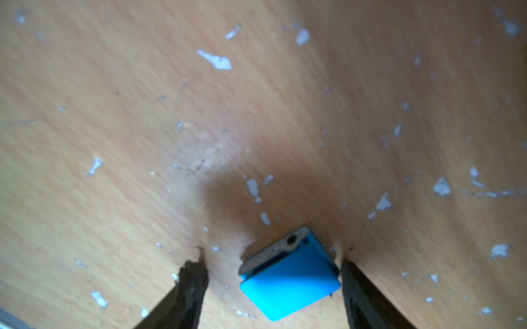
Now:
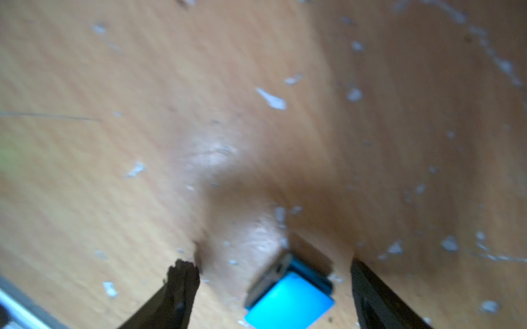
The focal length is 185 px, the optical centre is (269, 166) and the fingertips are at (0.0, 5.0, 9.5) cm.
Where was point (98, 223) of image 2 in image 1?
[71, 231]
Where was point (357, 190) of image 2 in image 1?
[329, 145]
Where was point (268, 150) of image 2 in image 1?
[224, 117]
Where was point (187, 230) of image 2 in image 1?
[161, 222]
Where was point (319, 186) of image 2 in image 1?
[286, 148]
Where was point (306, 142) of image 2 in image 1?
[263, 101]
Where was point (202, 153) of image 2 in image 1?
[156, 134]
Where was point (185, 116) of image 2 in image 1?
[130, 97]
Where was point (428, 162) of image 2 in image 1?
[399, 98]
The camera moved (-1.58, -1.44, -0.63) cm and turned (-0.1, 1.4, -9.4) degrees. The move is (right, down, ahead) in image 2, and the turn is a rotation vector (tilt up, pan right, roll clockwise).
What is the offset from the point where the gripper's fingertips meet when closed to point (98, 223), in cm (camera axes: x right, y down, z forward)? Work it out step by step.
Match in image 1: (71, 231)
Lens distortion: small
With the camera's turn undone = (71, 231) rotated by (0.1, -1.4, 9.4) degrees = (53, 198)
Parallax in x = 53 - 98 = -45 px
Pixels from centre = 53 - 269 = -216 px
Depth = (focal length * move right - pixels from centre * move ahead) / parallax = (185 * (-1.58) - (-216) * (-0.63)) / (-45) = (-292.3 - 136.08) / (-45) = -428.38 / (-45) = 9.5 cm
Right of the camera ~ -8.8 cm
Down from the camera ~ 2.7 cm
From the fingertips = (right, down, depth) - fingertips = (-8.8, 2.7, 9.5) - (0.0, 5.0, 9.5) = (-8.8, -2.3, 0.0) cm
Between the fingers? no
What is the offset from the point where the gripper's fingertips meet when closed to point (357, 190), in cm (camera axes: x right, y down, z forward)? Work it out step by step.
Match in image 1: (329, 145)
Lens distortion: small
With the camera's turn undone = (329, 145) rotated by (0.1, -1.4, 9.4) degrees = (327, 154)
Parallax in y = 154 - 190 = -36 px
Pixels from centre = 154 - 166 = -12 px
Depth = (focal length * move down - pixels from centre * move ahead) / parallax = (185 * (-1.44) - (-12) * (-0.63)) / (-36) = (-266.4 - 7.56) / (-36) = -273.96 / (-36) = 7.6 cm
Right of the camera = (x - centre x) * depth / focal length = (357 - 269) * 7.6 / 185 = 3.6 cm
Down from the camera = (y - centre y) * depth / focal length = (190 - 166) * 7.6 / 185 = 1.0 cm
From the fingertips = (right, down, depth) - fingertips = (3.6, 1.0, 7.6) - (0.0, 5.0, 9.5) = (3.6, -4.0, -1.9) cm
Between the fingers? no
